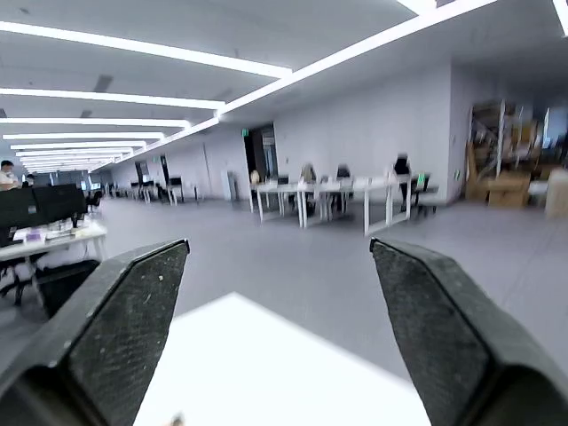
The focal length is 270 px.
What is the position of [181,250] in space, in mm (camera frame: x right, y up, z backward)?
(-35, -8, -95)

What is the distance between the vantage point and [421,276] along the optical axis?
6.9cm

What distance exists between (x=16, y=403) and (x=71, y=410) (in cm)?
1.2

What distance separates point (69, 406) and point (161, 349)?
27 millimetres

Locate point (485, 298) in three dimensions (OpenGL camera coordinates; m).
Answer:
(0.044, -0.015, -0.058)

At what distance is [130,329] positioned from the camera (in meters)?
0.066

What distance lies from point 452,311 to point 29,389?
85 millimetres

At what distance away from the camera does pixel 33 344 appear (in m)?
0.055

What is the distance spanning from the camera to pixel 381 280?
0.310 ft

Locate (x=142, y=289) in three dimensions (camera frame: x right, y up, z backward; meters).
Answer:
(-0.037, -0.016, -0.071)

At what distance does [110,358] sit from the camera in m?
0.061

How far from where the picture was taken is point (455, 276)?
6.4cm

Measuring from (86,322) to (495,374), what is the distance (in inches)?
3.16

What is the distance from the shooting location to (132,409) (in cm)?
6.7

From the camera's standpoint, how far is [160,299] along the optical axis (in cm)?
7.9

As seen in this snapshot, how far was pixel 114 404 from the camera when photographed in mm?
62
